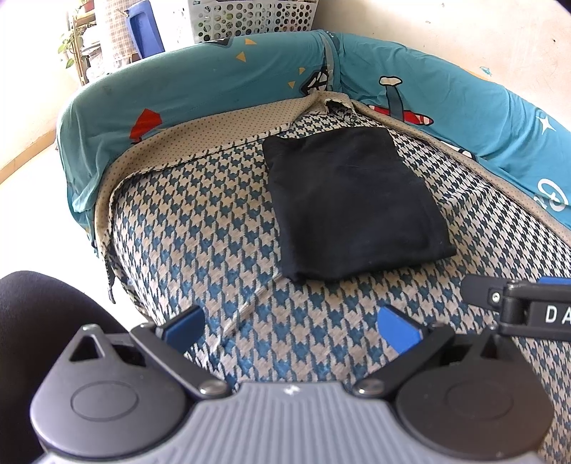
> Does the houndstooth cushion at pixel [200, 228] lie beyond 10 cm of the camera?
Yep.
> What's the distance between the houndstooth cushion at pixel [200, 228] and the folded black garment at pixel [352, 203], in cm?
17.3
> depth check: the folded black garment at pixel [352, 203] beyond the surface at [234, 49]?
Nope.
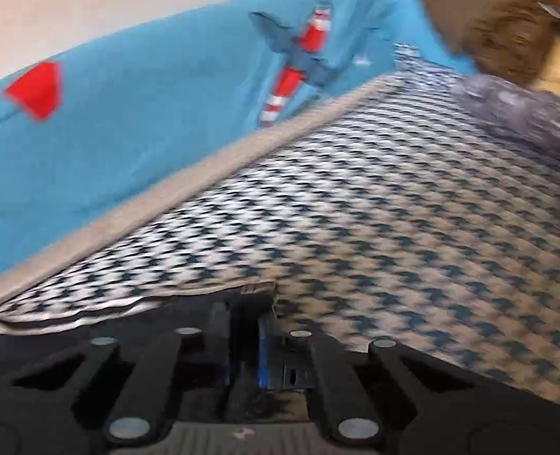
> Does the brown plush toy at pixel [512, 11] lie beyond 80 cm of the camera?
Nope.
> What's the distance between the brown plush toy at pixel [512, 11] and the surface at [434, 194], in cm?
27.3
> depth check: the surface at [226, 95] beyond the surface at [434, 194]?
Yep.
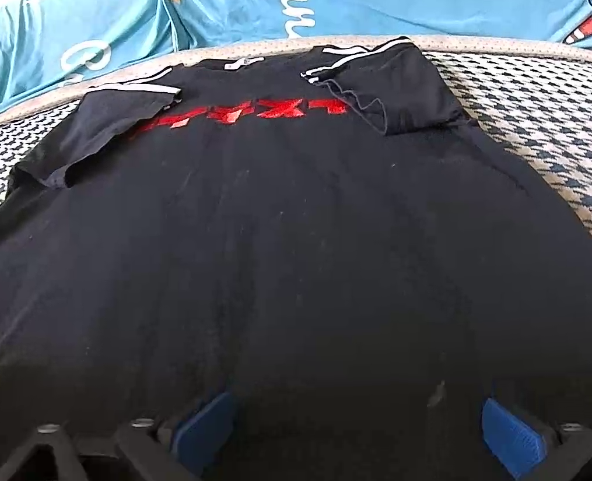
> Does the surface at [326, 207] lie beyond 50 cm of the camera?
Nope.
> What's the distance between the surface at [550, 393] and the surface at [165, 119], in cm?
36.0
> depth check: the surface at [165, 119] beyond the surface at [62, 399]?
Yep.
